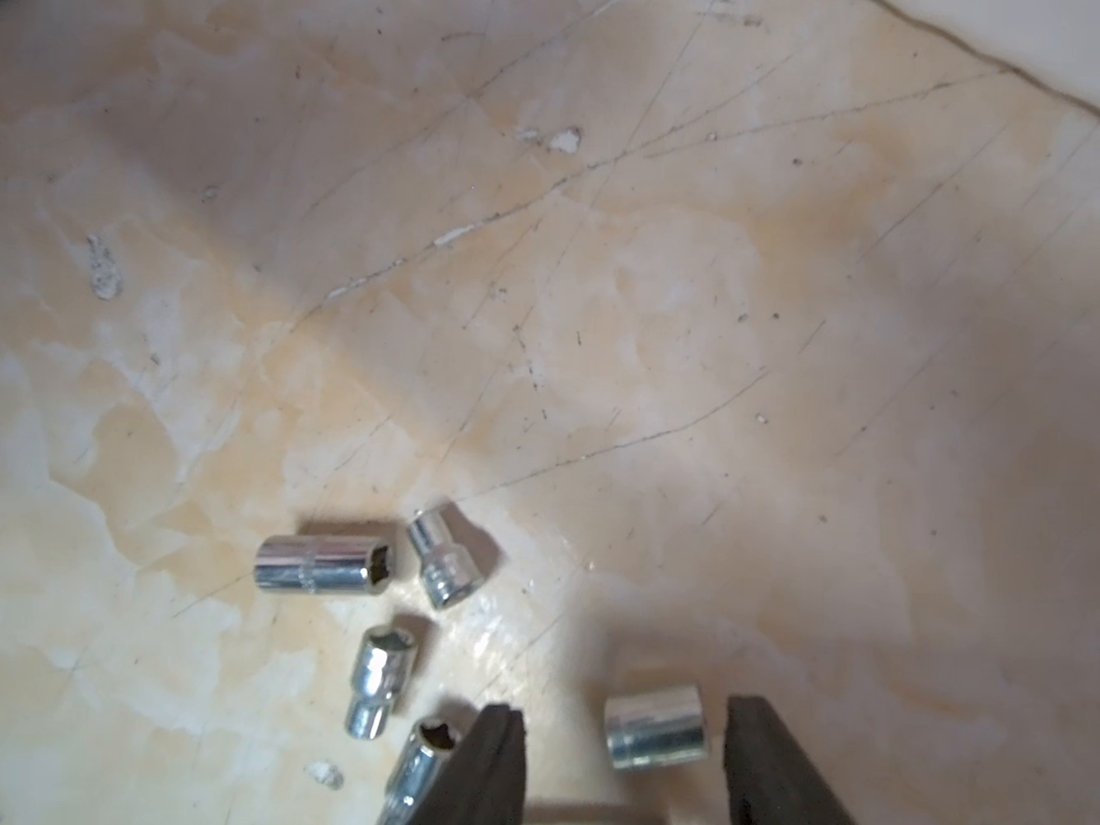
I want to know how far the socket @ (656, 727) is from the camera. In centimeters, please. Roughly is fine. 11
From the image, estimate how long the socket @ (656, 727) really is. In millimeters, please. 20
